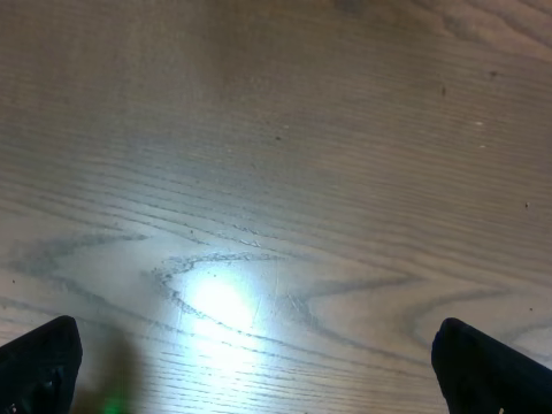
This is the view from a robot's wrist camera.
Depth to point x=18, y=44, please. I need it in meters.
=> Approximately 0.233m
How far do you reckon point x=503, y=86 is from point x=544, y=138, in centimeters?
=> Approximately 5.4cm
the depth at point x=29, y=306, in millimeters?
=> Approximately 279mm
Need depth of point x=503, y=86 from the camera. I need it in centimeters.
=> Approximately 28.0cm
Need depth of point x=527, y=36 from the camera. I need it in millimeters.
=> Approximately 272mm
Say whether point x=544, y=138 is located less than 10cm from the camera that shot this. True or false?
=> False
